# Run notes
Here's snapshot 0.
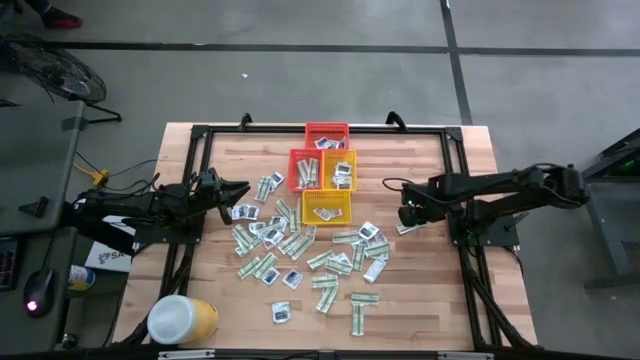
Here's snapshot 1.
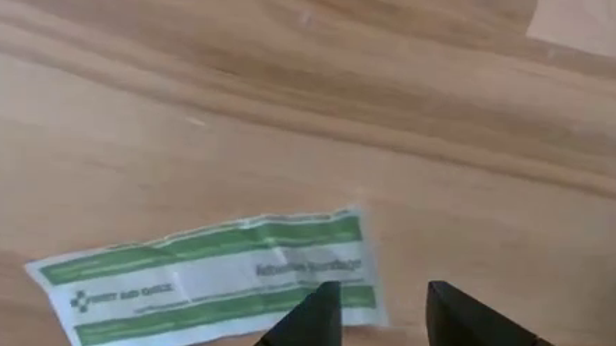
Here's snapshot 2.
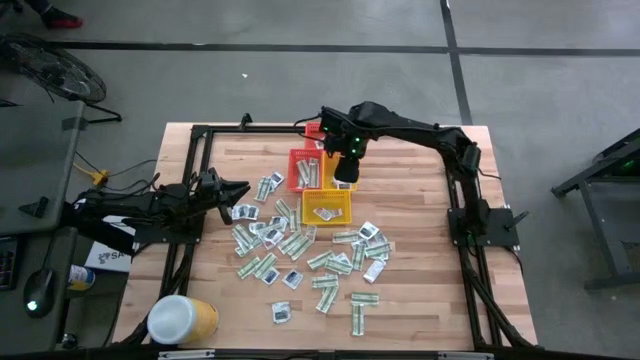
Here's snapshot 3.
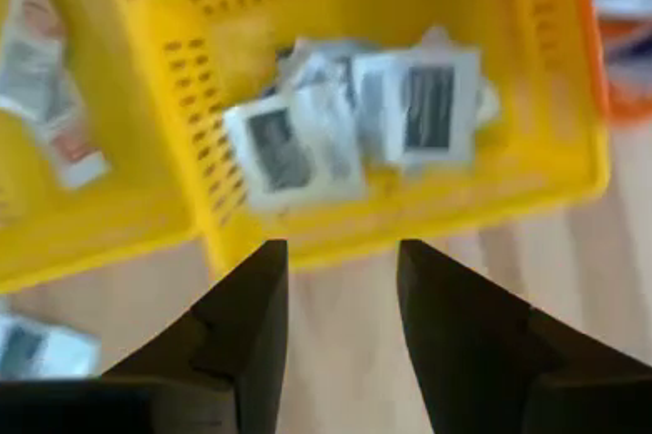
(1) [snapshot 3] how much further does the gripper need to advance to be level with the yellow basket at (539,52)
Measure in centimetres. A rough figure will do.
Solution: 12
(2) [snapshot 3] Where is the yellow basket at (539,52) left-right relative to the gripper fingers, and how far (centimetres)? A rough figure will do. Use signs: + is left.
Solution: -8
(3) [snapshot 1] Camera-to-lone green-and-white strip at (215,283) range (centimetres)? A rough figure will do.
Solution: 12
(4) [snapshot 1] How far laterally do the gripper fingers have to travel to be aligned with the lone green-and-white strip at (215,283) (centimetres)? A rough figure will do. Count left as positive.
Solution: +5
